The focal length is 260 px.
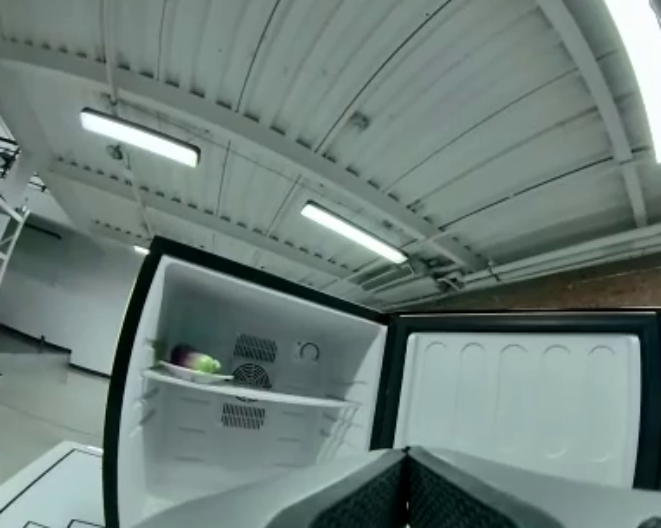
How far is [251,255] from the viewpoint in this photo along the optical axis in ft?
14.431

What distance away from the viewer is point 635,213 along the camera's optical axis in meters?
1.240

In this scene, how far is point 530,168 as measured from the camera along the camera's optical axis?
1.676m

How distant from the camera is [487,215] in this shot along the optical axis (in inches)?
90.87

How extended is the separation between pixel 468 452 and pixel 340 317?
0.966 ft

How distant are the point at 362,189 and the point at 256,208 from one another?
4.786 ft

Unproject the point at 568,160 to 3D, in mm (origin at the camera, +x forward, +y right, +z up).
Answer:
(1440, 1682, 896)

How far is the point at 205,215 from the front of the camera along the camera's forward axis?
3671 mm

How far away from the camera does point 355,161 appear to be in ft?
7.457

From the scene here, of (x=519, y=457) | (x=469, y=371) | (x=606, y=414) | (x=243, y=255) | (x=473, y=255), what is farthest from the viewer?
(x=243, y=255)

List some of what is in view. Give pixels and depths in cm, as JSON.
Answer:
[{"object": "white fridge", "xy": [279, 319], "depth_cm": 54.1}, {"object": "purple eggplant", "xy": [192, 362], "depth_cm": 36.8}]

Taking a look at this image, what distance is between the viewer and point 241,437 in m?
0.480

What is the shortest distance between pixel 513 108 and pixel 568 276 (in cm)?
181.3

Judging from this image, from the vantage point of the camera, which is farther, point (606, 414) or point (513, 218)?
point (513, 218)

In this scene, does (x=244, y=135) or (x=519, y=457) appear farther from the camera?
(x=244, y=135)

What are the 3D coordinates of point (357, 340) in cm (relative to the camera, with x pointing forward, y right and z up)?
(50.3, 5.0, -15.0)

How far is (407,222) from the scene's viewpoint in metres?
2.605

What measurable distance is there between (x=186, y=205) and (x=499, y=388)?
405.6cm
